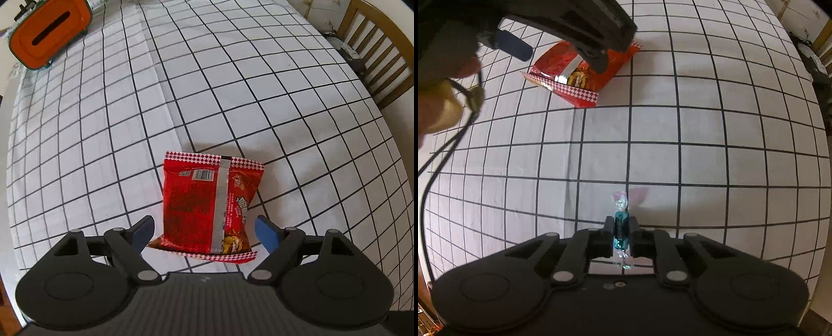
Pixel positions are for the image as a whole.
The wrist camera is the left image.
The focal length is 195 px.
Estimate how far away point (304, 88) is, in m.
0.228
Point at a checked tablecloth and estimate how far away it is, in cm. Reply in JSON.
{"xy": [232, 90], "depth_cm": 23.1}
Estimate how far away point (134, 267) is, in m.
0.062
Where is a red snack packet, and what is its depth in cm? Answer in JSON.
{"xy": [210, 207], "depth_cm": 16.1}
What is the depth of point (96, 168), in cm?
21.6
